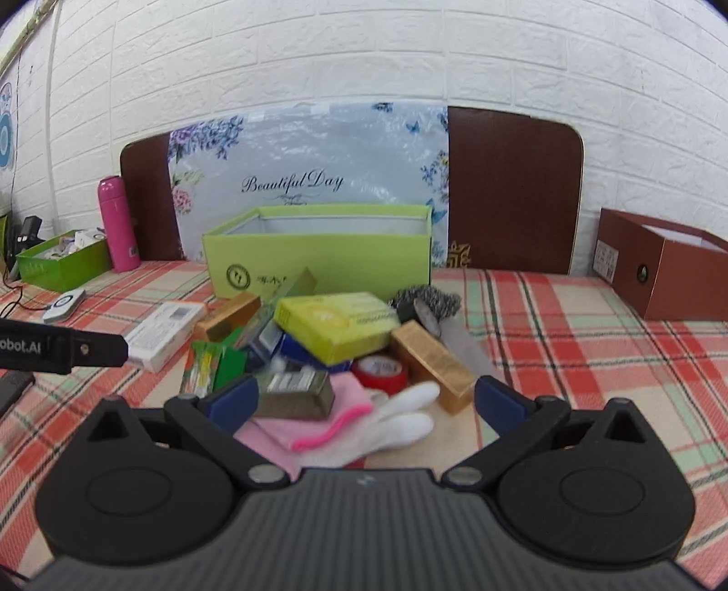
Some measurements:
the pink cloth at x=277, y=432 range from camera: 21 centimeters
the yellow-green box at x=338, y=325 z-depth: 26 centimeters
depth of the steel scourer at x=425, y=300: 32 centimeters
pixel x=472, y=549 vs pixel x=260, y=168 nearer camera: Pixel x=472, y=549
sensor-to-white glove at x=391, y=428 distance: 21 centimeters
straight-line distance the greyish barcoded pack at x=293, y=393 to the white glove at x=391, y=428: 7 centimeters
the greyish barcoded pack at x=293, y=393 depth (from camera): 20 centimeters
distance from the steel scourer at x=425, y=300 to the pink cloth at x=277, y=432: 19 centimeters
